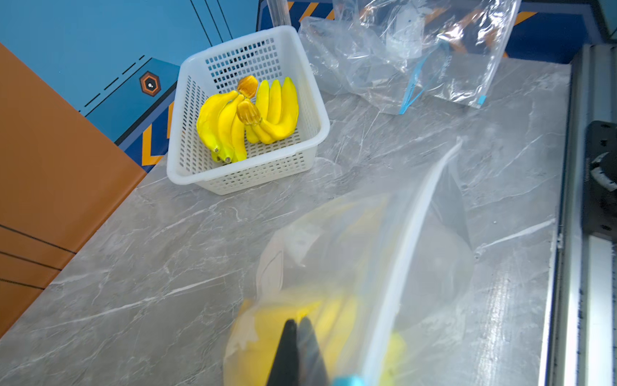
What's the range from the camera to the point at (64, 127) (mm)? Use a full sentence.
Answer: From where the picture was taken, the point at (64, 127) is about 403 millimetres away.
Q: distance between the point at (257, 23) and the point at (138, 43) (mm)? Use a full sentence.
Answer: In the real scene, the point at (257, 23) and the point at (138, 43) are separated by 378 millimetres, point to point.
I need to know which of the point at (432, 338) and the point at (257, 23) is farther from the camera. Use a full sentence.
Answer: Of the point at (432, 338) and the point at (257, 23), the more remote from the camera is the point at (257, 23).
Work out how far the point at (138, 43) is from the camera's viewpoint. Use mm. Use a full sentence.
Answer: The camera sees the point at (138, 43) at a depth of 467 millimetres.
Give me the depth of the point at (482, 140). Use mm. Use a full sentence.
Answer: Measured from the camera, the point at (482, 140) is 436 millimetres away.
Estimate how far from the lens the point at (217, 7) is. Use mm. Use a full sentence.
Answer: The range from the camera to the point at (217, 7) is 598 millimetres.
Camera-to-point at (76, 116) range (mm)? Use a full sentence.
Answer: In this image, the depth of the point at (76, 116) is roughly 414 millimetres.
